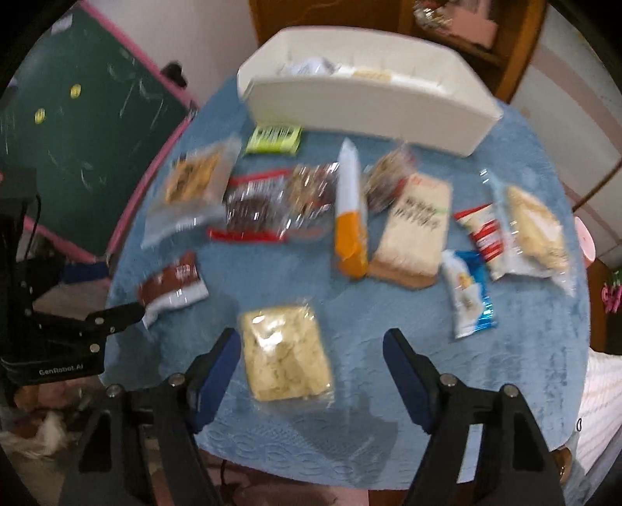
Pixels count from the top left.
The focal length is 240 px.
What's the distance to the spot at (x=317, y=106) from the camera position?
Approx. 22.1 cm.

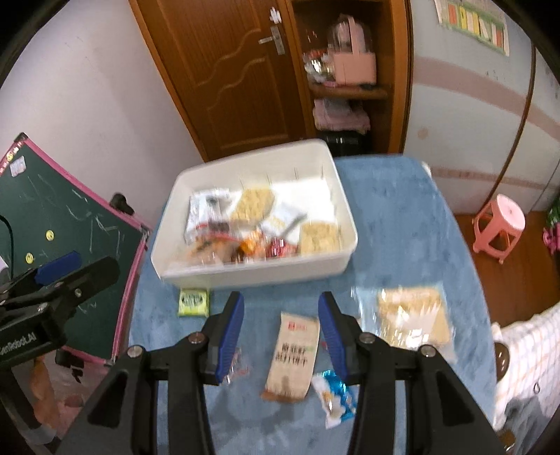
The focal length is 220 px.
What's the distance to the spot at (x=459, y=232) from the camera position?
Approx. 30.6 cm.

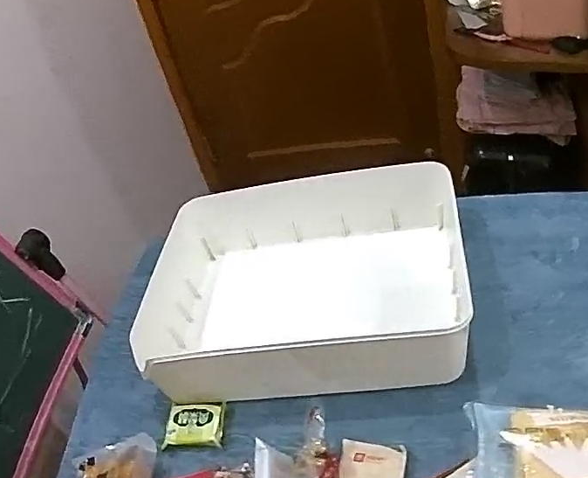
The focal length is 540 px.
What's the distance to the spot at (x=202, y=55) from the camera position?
Approx. 171.3 cm.

